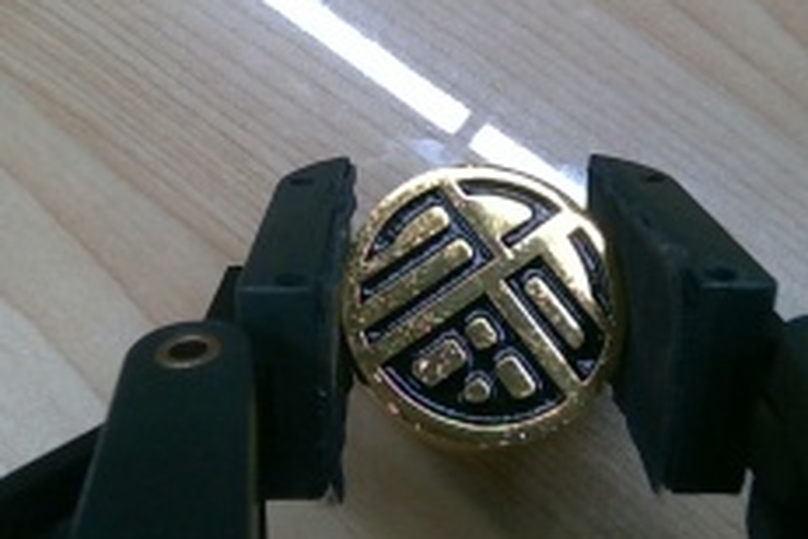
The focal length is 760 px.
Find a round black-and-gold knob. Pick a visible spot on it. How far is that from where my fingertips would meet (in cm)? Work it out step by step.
Where the fingertips would meet: at (464, 208), depth ~ 11.2 cm
Round black-and-gold knob: at (480, 323), depth ~ 8.2 cm
Forward = object depth - fingertip depth = 8.2 - 11.2 = -3.0 cm
Right of the fingertips ~ -0.1 cm
Down from the fingertips ~ 1.1 cm
Total distance = sqrt(forward**2 + right**2 + down**2) = sqrt((-3.0)**2 + (-0.1)**2 + 1.1**2) = 3.2 cm
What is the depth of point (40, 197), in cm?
12.2
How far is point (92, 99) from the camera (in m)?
0.129
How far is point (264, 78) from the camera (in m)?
0.130
